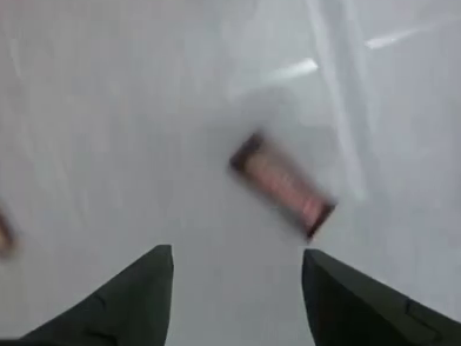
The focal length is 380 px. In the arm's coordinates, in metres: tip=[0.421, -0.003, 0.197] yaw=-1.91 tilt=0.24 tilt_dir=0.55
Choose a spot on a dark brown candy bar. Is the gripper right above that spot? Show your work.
Dark brown candy bar: at (269, 172)
Where the gripper would land: (265, 172)
Gap right in the image ≈ 0.003 m
Gap up in the image ≈ 0.000 m
Image right, in the arm's axes = (cos(yaw), sin(yaw)) = (cos(-1.91), sin(-1.91)) = (-0.333, -0.943)
Image up, in the arm's axes = (-sin(yaw), cos(yaw)) = (0.943, -0.333)
Move = gap right × image right + gap up × image up = 0.003 × (-0.333, -0.943) + 0.000 × (0.943, -0.333) = (-0.001, -0.003) m
Goal = tip + move = (0.421, -0.003) + (-0.001, -0.003) = (0.420, -0.006) m
Length of the move = √((-0.001)² + (-0.003)²) = 0.003 m
Lined up (within 0.02 m)? 0.003 < 0.02, so yes
